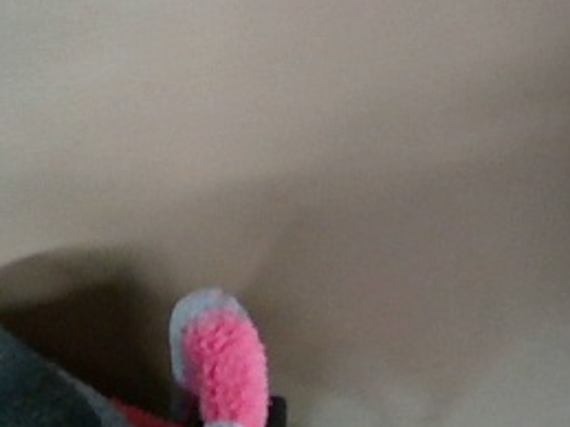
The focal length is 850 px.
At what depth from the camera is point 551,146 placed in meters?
0.174

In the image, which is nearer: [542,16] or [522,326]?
[542,16]

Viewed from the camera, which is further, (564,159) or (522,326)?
(522,326)

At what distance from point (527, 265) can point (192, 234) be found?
7.4cm

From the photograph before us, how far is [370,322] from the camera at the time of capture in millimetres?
196

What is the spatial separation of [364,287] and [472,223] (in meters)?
0.028

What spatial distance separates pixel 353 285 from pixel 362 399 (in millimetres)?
34

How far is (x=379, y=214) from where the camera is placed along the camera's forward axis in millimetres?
181

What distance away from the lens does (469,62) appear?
163 millimetres

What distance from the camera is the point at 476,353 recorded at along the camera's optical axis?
0.202 metres

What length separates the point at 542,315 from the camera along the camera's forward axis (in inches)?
7.78

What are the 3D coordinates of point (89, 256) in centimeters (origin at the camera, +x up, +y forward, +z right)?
(-0.9, 18.3, -4.1)

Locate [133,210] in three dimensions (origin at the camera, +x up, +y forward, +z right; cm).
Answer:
(0.1, 17.7, -3.1)

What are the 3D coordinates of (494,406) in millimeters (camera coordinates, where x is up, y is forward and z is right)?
(-47, 212, 51)

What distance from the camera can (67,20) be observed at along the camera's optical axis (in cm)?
15.5

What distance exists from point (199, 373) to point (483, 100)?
7.6 centimetres

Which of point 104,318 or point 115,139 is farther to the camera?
point 104,318

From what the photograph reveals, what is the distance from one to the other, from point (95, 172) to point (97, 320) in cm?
3.8

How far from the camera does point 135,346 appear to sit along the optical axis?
0.196 meters

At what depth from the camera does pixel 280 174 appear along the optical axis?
0.174 metres
